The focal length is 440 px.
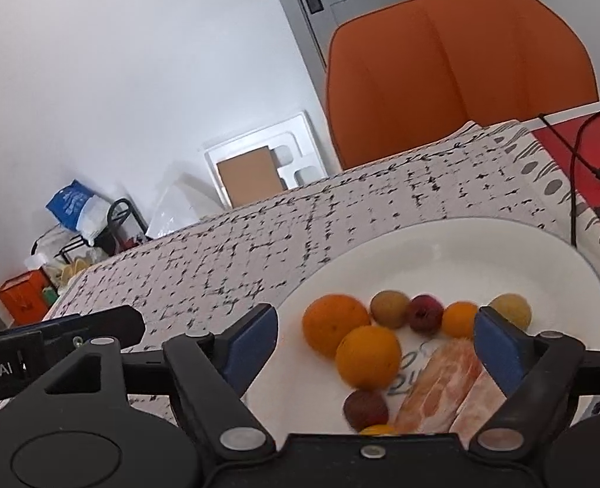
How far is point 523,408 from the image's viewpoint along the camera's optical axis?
0.203ft

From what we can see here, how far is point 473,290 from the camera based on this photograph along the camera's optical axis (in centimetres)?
26.5

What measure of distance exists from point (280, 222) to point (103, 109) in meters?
1.660

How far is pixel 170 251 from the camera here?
1.823 ft

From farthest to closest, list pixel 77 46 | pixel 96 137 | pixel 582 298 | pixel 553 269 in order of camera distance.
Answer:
pixel 96 137 > pixel 77 46 > pixel 553 269 > pixel 582 298

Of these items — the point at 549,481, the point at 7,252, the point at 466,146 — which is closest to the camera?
the point at 549,481

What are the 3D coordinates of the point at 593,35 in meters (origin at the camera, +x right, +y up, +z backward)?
(0.812, 0.588, -0.929)

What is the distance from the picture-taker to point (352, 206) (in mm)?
437

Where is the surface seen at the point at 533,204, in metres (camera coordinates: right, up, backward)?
(0.190, 0.031, -0.322)

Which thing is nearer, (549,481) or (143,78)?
(549,481)

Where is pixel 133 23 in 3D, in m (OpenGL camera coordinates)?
(-0.727, 0.879, -1.563)

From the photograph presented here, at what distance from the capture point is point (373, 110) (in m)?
0.678

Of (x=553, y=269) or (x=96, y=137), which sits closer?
(x=553, y=269)

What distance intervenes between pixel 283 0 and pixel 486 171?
138.8 cm

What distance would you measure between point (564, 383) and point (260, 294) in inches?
12.76

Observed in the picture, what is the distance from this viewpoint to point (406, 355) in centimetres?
25.7

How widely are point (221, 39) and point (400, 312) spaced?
160.6 centimetres

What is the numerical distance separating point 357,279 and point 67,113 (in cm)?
198.2

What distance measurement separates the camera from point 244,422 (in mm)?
66

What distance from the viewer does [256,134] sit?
1.760 metres

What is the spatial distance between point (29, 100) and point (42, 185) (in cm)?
45.2

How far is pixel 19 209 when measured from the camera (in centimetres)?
209.8

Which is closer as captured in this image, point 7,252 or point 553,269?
point 553,269
